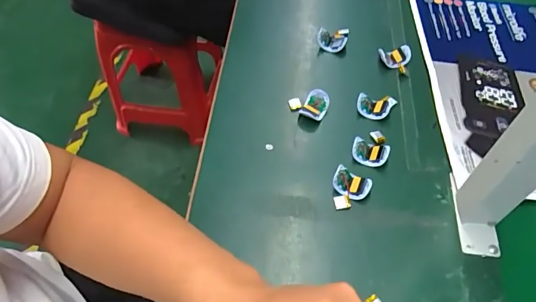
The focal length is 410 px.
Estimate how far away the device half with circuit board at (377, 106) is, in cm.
54.7
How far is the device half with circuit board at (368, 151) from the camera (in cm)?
50.3
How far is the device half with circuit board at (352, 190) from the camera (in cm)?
47.2
